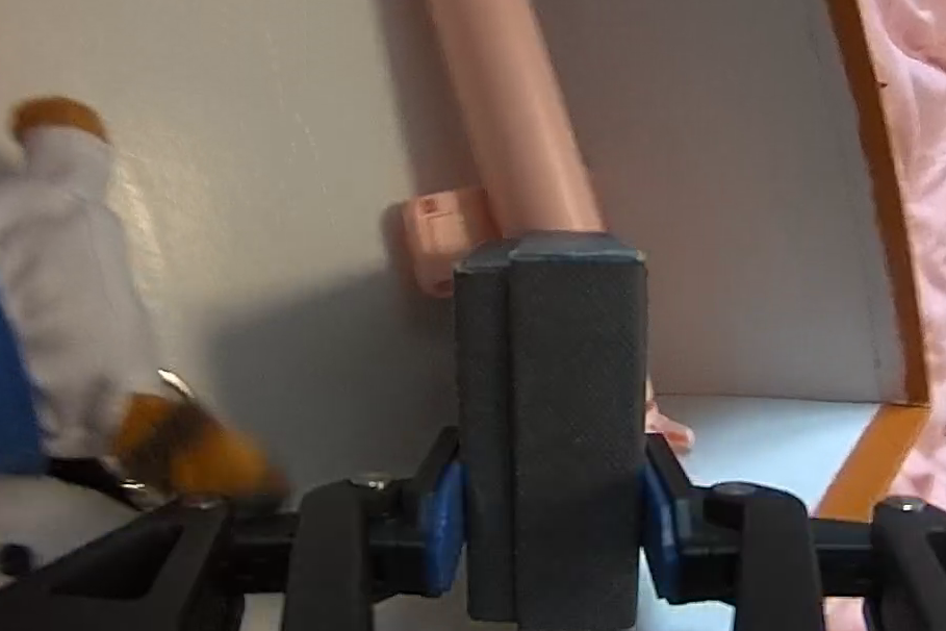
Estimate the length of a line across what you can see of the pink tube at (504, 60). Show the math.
Actual span ~ 2.9 cm
Edges: (448, 80), (546, 47)
Span in the image = sqrt((546 - 448)**2 + (80 - 47)**2) = 103 px
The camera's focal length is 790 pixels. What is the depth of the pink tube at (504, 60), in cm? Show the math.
Distance from the camera = focal length * actual span / span in the image = 790 * 2.9 / 103 = 22.2 cm
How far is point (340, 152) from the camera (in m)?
0.201
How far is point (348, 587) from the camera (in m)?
0.070
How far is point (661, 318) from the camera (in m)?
0.263
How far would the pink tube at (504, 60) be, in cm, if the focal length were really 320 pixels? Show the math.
Distance from the camera = focal length * actual span / span in the image = 320 * 2.9 / 103 = 9.0 cm
